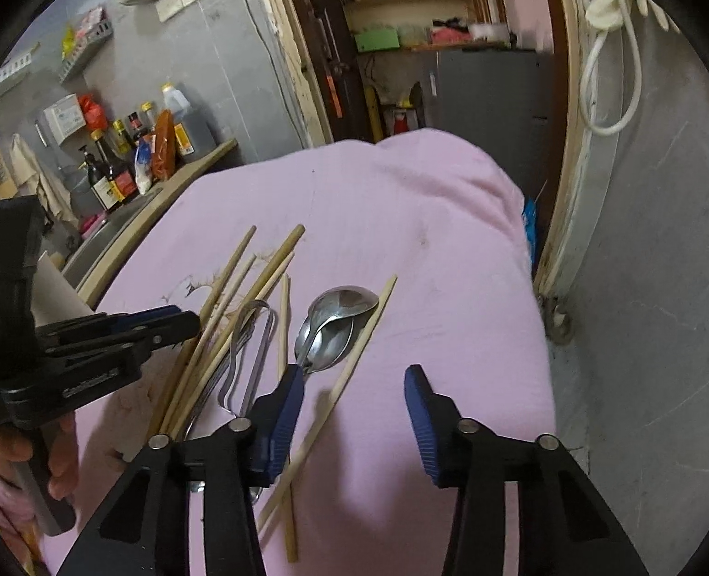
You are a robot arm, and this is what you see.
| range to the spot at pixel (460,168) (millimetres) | 243 |
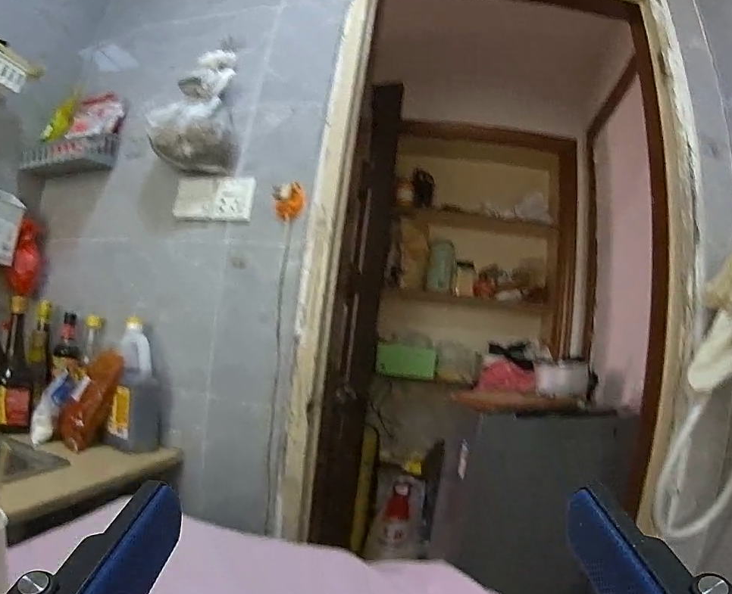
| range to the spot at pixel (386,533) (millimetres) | 1635 |
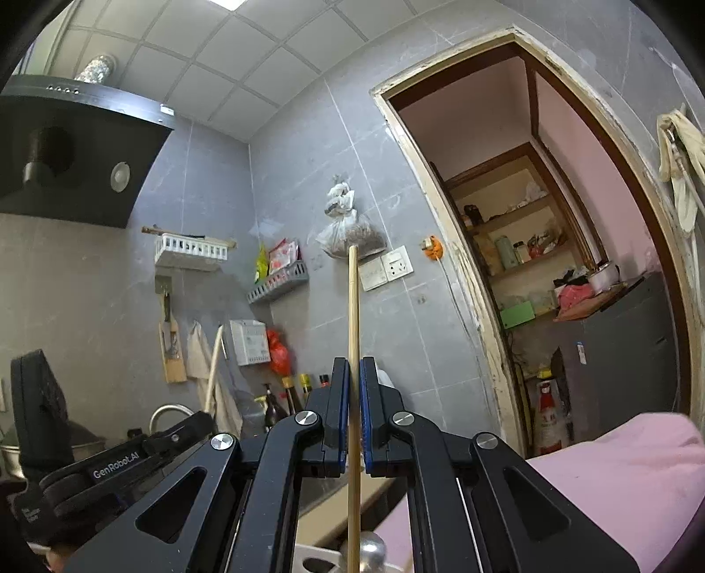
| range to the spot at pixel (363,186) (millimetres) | 891 |
